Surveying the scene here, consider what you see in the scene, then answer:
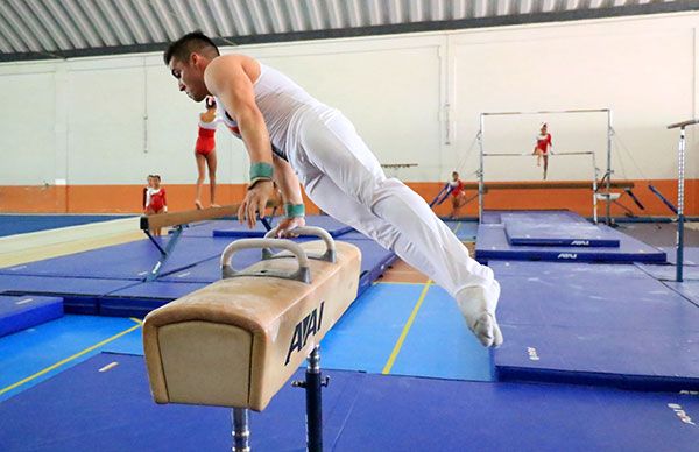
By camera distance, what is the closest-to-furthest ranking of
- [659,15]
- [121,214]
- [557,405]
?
[557,405] < [659,15] < [121,214]

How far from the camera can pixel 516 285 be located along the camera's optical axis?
405cm

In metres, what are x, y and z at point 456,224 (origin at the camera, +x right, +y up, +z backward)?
(2.11, 0.03, -10.94)

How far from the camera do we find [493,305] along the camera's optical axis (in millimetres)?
1667

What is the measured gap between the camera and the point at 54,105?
1420cm

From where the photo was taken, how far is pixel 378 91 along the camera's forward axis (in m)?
12.2

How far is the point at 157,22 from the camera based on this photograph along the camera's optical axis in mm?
12484

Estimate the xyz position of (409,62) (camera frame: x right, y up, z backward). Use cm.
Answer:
(130, 355, -1195)

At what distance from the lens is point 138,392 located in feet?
8.07

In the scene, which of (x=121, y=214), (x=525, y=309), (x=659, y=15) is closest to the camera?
(x=525, y=309)

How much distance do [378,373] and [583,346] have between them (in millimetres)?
1013

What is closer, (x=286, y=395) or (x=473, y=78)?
(x=286, y=395)

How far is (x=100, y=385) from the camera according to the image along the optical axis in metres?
2.52

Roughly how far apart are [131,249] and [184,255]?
2.93ft

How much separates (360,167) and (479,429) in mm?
1054

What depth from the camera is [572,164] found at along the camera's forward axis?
11.4 meters

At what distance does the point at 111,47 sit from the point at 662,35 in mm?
12137

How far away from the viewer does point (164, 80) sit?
13.4 metres

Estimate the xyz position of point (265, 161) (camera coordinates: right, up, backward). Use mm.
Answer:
(-279, 214, -1825)

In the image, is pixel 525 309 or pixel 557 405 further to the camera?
pixel 525 309

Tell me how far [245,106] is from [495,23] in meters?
10.8

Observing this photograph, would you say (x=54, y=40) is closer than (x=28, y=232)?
No

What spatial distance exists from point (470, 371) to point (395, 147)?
960cm
